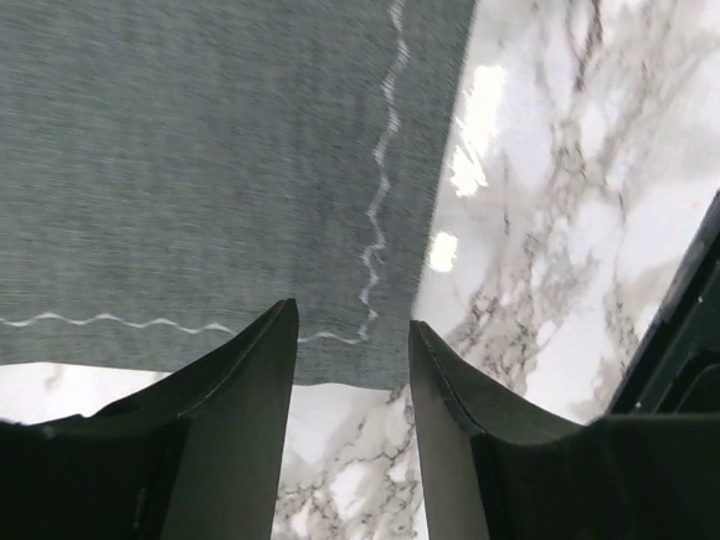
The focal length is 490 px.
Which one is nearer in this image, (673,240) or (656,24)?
(656,24)

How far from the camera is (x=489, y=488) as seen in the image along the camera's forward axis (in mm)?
51

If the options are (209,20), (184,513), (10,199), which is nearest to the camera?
(184,513)

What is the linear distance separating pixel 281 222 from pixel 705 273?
0.174 meters

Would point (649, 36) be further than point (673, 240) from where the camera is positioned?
No

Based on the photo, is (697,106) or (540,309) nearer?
(697,106)

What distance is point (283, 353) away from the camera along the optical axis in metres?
0.133

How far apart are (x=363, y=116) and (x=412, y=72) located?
2.2cm

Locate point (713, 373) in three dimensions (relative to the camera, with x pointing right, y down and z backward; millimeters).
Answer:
(158, 46, -213)

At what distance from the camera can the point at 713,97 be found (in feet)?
0.541

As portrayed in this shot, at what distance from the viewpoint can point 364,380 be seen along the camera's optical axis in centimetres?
21.9

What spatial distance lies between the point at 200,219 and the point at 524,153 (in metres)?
0.122

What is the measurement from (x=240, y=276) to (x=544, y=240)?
121mm

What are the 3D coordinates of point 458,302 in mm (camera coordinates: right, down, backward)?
(41, 13, -202)

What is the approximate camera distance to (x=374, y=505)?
0.258m

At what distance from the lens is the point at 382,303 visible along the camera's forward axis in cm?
20.0

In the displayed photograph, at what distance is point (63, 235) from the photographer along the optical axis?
18.7cm

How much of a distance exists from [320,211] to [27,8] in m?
0.112

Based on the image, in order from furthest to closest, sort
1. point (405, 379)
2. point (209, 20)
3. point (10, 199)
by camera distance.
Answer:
point (405, 379), point (10, 199), point (209, 20)

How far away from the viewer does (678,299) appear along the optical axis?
0.663 ft

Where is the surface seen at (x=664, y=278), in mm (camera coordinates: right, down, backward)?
(126, 4, -197)

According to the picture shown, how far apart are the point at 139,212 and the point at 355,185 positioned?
8.2cm

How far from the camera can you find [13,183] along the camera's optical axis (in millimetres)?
178
